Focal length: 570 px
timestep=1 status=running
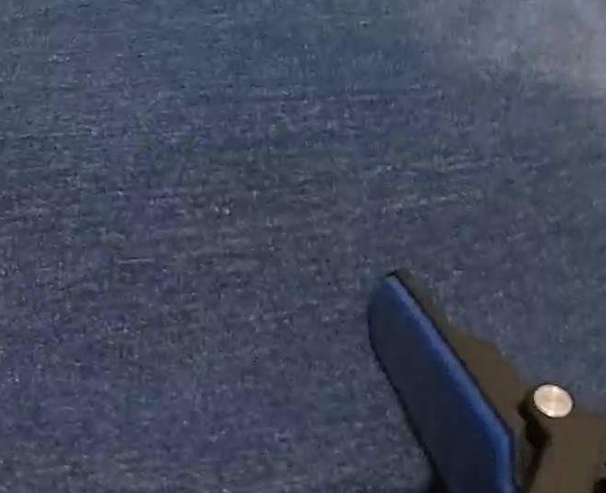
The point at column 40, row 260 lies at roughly 0.117 m from the camera.
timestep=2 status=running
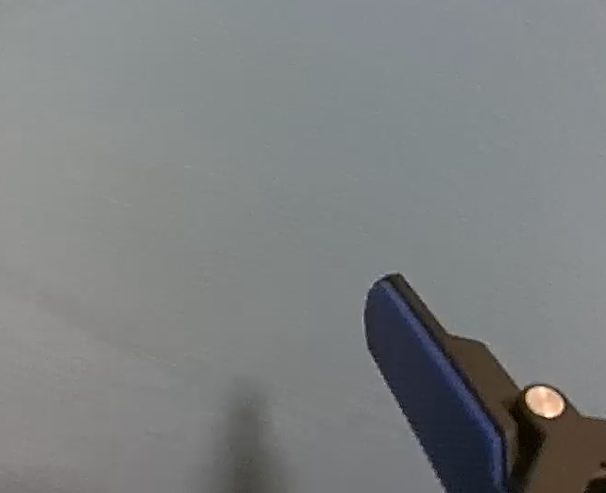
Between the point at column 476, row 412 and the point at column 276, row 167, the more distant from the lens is the point at column 276, row 167.
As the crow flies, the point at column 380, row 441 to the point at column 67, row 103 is 0.161 m.
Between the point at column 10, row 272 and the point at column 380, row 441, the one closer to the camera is the point at column 10, row 272.
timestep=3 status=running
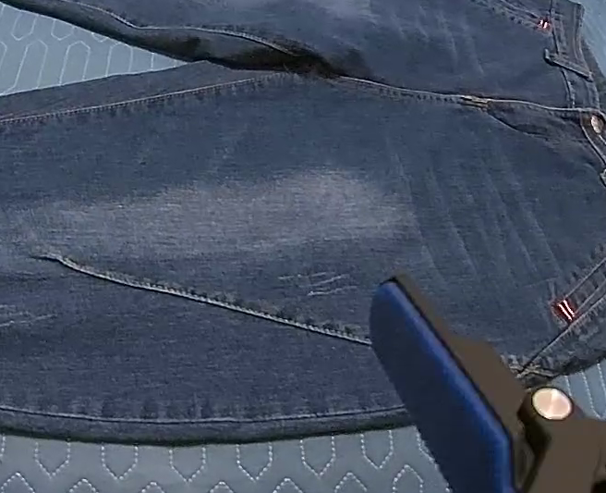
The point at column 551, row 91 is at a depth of 0.490 m.
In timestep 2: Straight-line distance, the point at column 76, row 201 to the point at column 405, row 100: 0.147 m.
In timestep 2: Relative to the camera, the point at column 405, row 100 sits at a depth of 0.244 m.
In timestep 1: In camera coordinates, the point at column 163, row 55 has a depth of 0.150 m.
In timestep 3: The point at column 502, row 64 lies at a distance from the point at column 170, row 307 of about 0.375 m.
